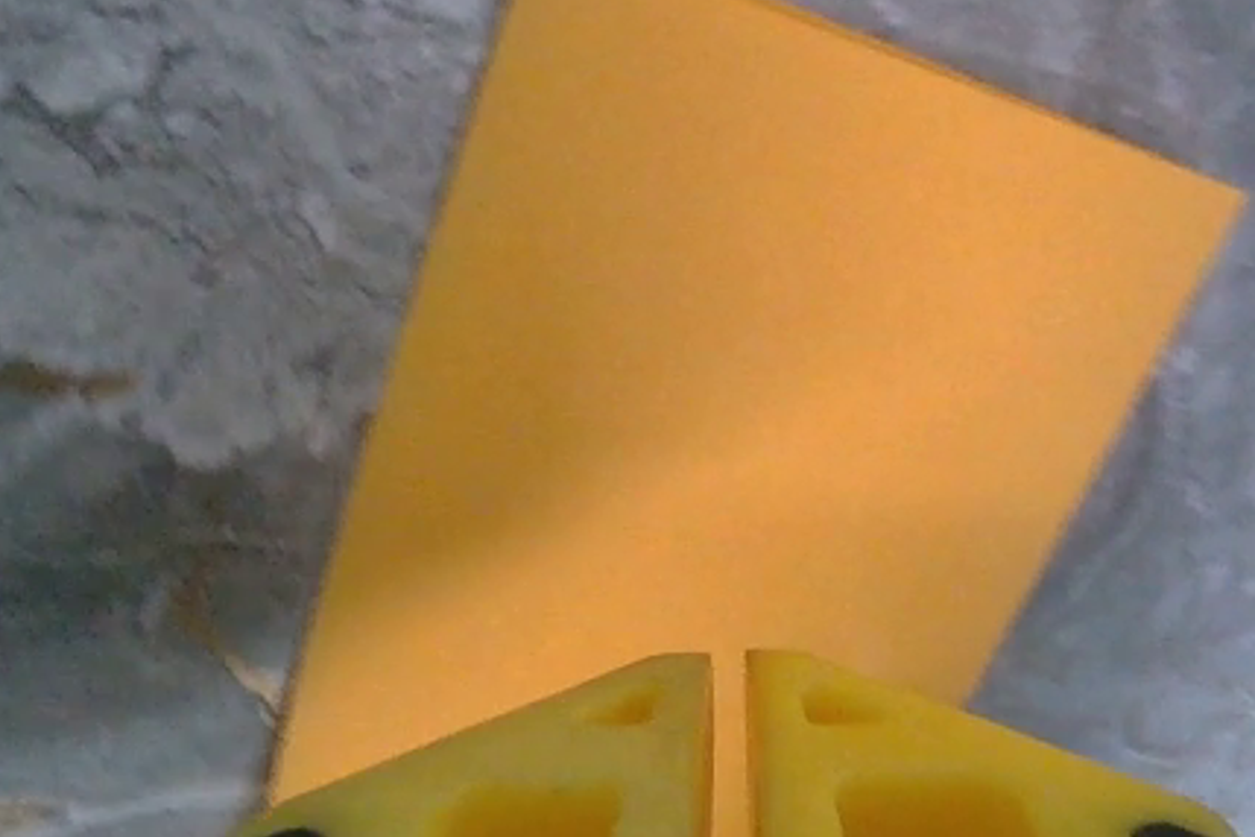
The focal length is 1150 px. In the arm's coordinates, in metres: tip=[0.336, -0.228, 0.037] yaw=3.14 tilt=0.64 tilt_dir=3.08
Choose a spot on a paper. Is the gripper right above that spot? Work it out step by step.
Paper: at (782, 370)
Spot straight below the gripper: (587, 568)
Gap right in the image ≈ 0.023 m
Gap up in the image ≈ 0.014 m
Image right, in the arm's axes = (cos(yaw), sin(yaw)) = (cos(3.14), sin(3.14)) = (-1.000, 0.002)
Image up, in the arm's axes = (-sin(yaw), cos(yaw)) = (-0.002, -1.000)
Move = gap right × image right + gap up × image up = 0.023 × (-1.000, 0.002) + 0.014 × (-0.002, -1.000) = (-0.023, -0.014) m
Target = tip + move = (0.336, -0.228) + (-0.023, -0.014) = (0.313, -0.242) m
Distance to move = √((-0.023)² + (-0.014)²) = 0.027 m
Lined up (within 0.02 m)? 0.027 ≥ 0.02, so no
